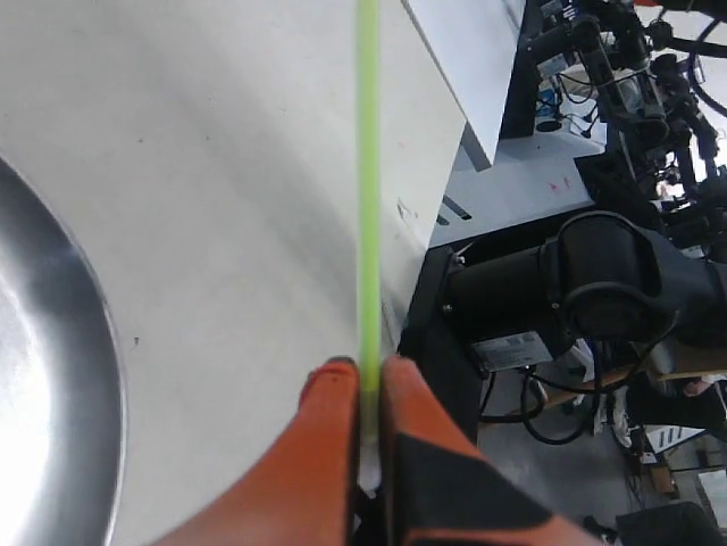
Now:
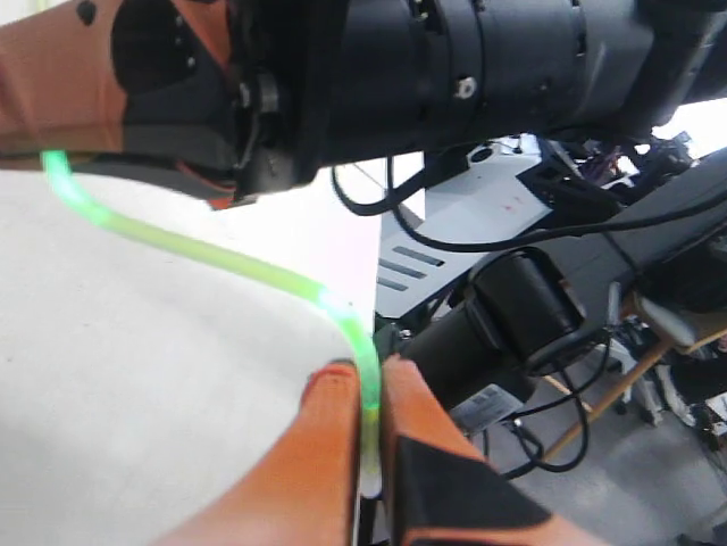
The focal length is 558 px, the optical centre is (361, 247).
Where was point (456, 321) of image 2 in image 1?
[521, 262]
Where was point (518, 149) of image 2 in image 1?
[587, 133]
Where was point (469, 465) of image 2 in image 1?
on the gripper
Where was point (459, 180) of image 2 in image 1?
[519, 143]
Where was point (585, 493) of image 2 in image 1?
[511, 468]
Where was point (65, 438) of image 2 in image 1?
[174, 227]
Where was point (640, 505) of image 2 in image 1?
[553, 496]
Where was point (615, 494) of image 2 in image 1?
[536, 479]
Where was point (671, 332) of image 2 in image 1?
[655, 356]
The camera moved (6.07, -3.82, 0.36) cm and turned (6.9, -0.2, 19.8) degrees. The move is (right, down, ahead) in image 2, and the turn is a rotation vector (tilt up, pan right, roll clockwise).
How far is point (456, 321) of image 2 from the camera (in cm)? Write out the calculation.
Match in image 1: (521, 262)
Lens distortion: small
Corrected for the turn = (521, 262) rotated by (-6.9, 0.2, -19.8) degrees = (531, 272)
Parallax in x = 531 - 456 = 75 px
Pixels from centre = 531 - 361 = 170 px
Depth = (focal length * move right - pixels from centre * move ahead) / parallax = (558 * 6.07 - 170 * 0.36) / 75 = (3387.06 - 61.2) / 75 = 3325.86 / 75 = 44.3 cm
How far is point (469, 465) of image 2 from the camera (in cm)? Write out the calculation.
Match in image 1: it moves with the camera, so can't triangulate
Depth by eye ≈ 7.6 cm
